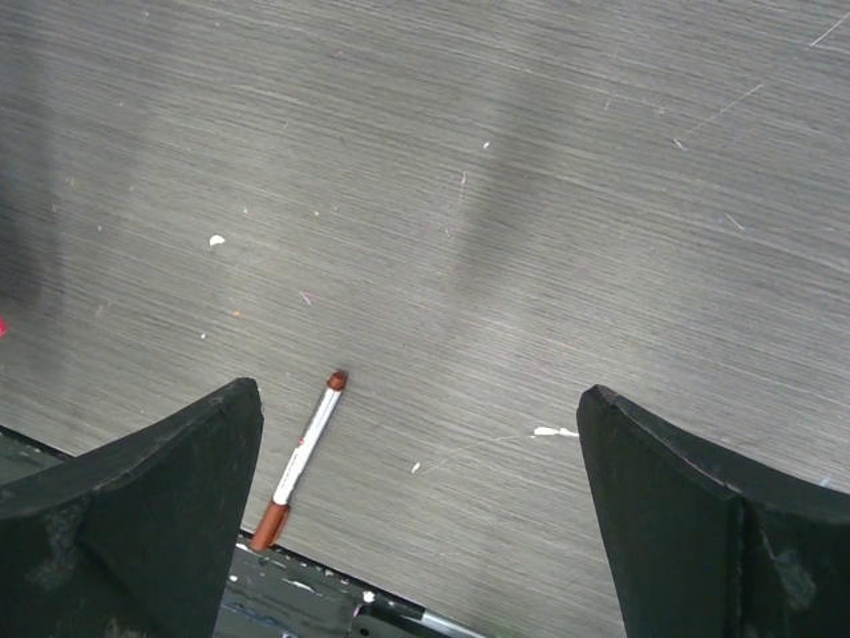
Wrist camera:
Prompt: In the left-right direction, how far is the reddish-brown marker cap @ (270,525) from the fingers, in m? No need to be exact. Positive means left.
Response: 0.10

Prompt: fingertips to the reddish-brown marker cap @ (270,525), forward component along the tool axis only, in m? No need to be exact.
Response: 0.06

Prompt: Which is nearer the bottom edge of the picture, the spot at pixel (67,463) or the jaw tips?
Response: the spot at pixel (67,463)

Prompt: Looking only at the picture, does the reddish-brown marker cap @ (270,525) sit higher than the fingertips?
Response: no

